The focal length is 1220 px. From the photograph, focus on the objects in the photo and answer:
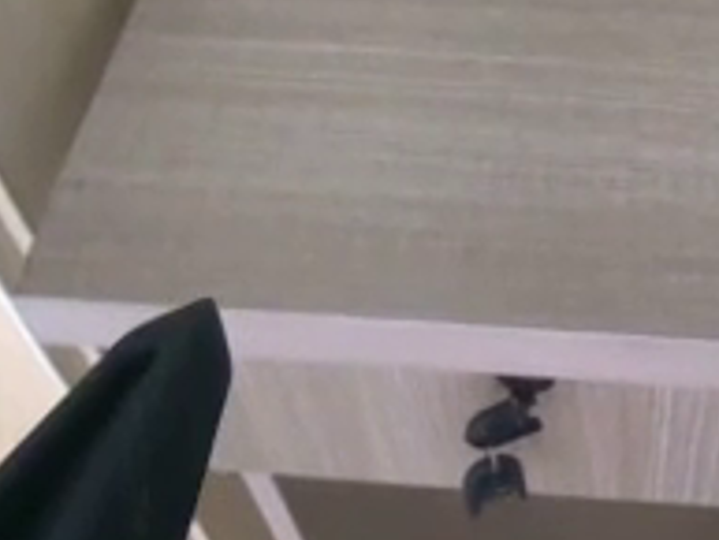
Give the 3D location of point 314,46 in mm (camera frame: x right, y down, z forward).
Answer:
(-15, -87, 501)

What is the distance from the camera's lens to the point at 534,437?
46.8 centimetres

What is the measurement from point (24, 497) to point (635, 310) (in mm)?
322

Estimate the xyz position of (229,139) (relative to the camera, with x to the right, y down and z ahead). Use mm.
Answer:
(-45, -47, 474)

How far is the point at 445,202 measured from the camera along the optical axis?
44.2 centimetres

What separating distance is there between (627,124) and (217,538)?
1.280ft

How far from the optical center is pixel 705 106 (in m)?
0.455

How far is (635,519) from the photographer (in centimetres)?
97.2

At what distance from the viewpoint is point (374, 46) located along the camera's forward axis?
497 mm

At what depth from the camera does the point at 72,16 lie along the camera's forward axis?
525mm

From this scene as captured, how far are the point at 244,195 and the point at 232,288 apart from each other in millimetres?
42

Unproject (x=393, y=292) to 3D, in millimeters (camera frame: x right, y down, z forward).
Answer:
(13, 8, 421)

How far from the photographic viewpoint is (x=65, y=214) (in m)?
0.463

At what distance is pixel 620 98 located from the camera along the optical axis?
462mm

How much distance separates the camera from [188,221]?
45.2 cm
